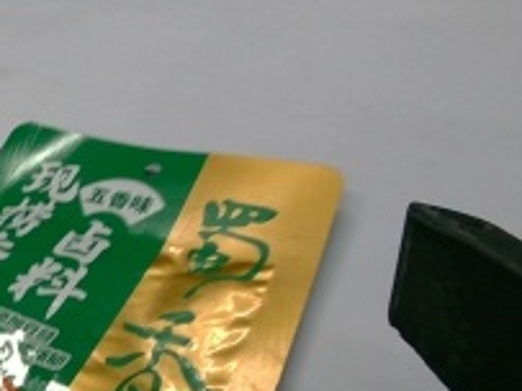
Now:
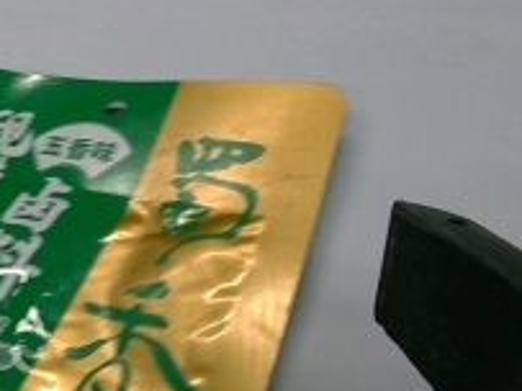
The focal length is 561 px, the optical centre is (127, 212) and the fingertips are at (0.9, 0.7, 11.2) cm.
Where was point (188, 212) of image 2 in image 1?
[211, 258]
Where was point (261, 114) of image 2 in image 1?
[274, 185]
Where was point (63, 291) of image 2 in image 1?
[105, 312]
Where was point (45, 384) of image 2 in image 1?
[89, 384]
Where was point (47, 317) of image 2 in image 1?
[92, 331]
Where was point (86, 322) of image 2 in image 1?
[124, 338]
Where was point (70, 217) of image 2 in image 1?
[111, 254]
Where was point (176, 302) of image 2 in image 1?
[199, 327]
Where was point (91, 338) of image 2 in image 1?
[128, 350]
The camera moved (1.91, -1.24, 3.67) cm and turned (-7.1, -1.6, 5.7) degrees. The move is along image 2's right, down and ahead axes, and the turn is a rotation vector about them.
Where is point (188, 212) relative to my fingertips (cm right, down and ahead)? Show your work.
Same point in image 1: (211, 258)
Lens distortion: small
Corrected for the turn = (211, 258) rotated by (7.1, 1.6, -5.7) degrees = (228, 179)
Disparity in x = 228 − 188 = 40 px
Pixels from centre = 228 − 127 = 101 px
Depth = (focal length × move right − pixels from centre × move ahead) / disparity = (561 × 1.91 − 101 × 3.67) / 40 = (1071.51 − 370.67) / 40 = 700.84 / 40 = 17.5 cm
Right of the camera = (x − centre x) × depth / focal length = (188 − 127) × 17.5 / 561 = 1.9 cm
Down from the camera = (y − centre y) × depth / focal length = (212 − 212) × 17.5 / 561 = 0.0 cm
Offset = (right, down, depth) − fingertips = (1.9, 0.0, 17.5) − (0.9, 0.7, 11.2) = (1.0, -0.7, 6.3) cm
Is that point where the fingertips would close? no
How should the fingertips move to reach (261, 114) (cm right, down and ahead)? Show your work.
Same point in image 1: (274, 185)
Lens distortion: small
Corrected for the turn = (274, 185) rotated by (7.1, 1.6, -5.7) degrees = (286, 98)
Disparity in x = 286 − 261 = 25 px
Pixels from centre = 286 − 127 = 159 px
Depth = (focal length × move right − pixels from centre × move ahead) / disparity = (561 × 1.91 − 159 × 3.67) / 25 = (1071.51 − 583.53) / 25 = 487.98 / 25 = 19.5 cm
Right of the camera = (x − centre x) × depth / focal length = (261 − 127) × 19.5 / 561 = 4.7 cm
Down from the camera = (y − centre y) × depth / focal length = (114 − 212) × 19.5 / 561 = -3.4 cm
Offset = (right, down, depth) − fingertips = (4.7, -3.4, 19.5) − (0.9, 0.7, 11.2) = (3.8, -4.1, 8.3) cm
Is that point where the fingertips would close? no
